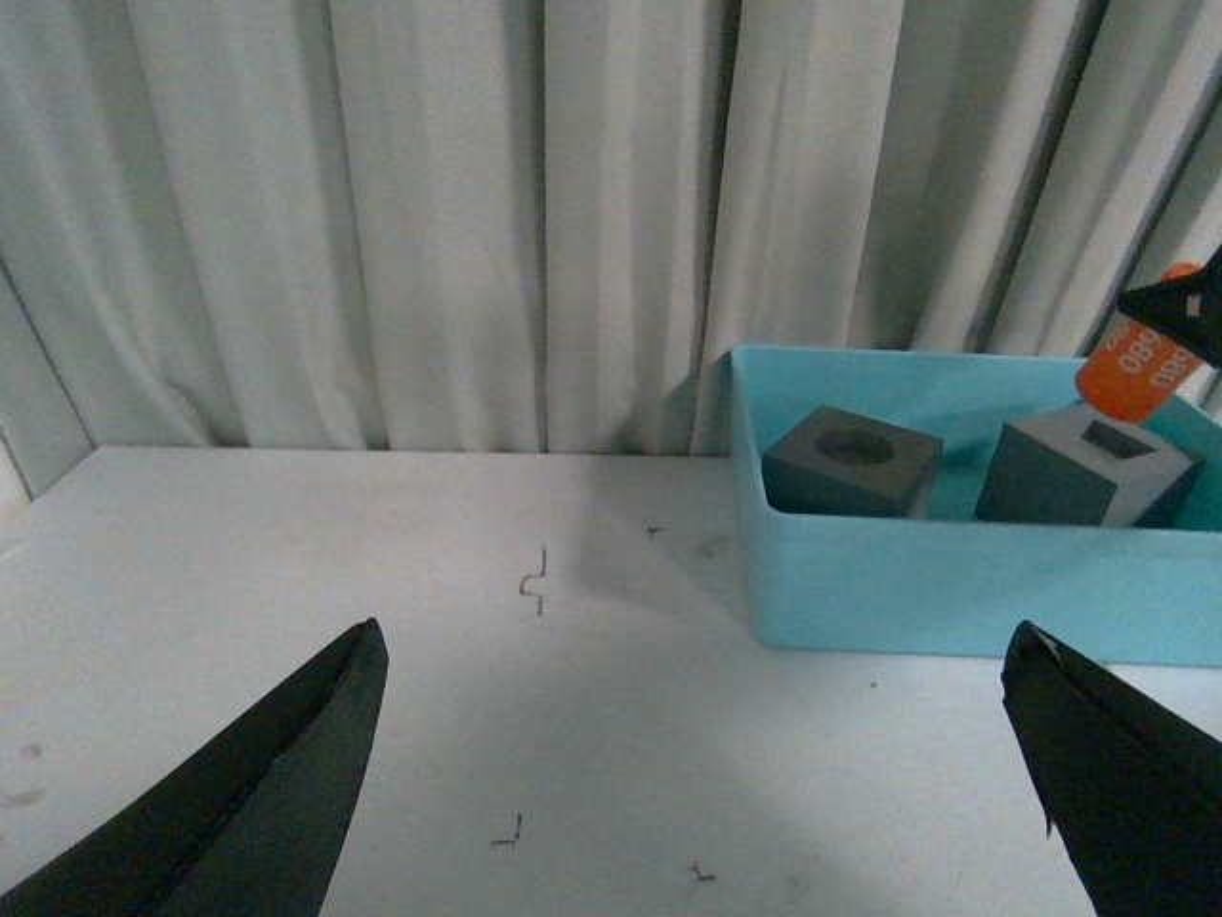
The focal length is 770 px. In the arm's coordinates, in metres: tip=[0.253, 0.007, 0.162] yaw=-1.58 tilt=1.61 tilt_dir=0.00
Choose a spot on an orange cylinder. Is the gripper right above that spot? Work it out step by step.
Orange cylinder: pixel (1142, 360)
Spot straight below the gripper: below the picture
Gap right in the picture: about 0.276 m
Gap up in the picture: about 0.304 m
Picture right, in the arm's axes = (cos(yaw), sin(yaw)) = (cos(-1.58), sin(-1.58)) = (-0.009, -1.000)
Picture up, in the arm's axes = (-sin(yaw), cos(yaw)) = (1.000, -0.009)
Move = gap right * picture right + gap up * picture up = 0.276 * (-0.009, -1.000) + 0.304 * (1.000, -0.009) = (0.302, -0.279) m
Goal = tip + move = (0.253, 0.007) + (0.302, -0.279) = (0.555, -0.272) m
Distance to move = sqrt(0.302^2 + (-0.279)^2) = 0.411 m
Lined up (within 0.02 m)? 0.411 >= 0.02, so no
